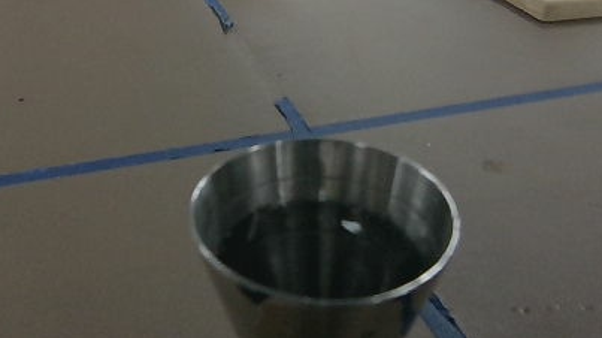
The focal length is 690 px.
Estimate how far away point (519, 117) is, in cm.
39.4
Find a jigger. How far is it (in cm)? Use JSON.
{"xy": [296, 216], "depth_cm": 16.6}
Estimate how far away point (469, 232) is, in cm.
30.2
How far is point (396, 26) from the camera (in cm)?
51.7
